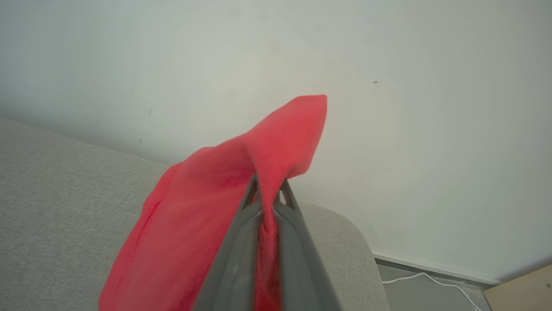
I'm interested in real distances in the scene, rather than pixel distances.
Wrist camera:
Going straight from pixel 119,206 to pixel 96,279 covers 7 centimeters.
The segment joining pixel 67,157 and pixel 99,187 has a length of 6 centimeters.
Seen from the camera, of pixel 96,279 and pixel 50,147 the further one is pixel 50,147.
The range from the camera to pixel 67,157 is 22 centimeters.
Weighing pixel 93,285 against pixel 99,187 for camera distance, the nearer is pixel 93,285.
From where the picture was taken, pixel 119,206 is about 21 centimeters away.
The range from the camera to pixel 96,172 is 22 centimeters.
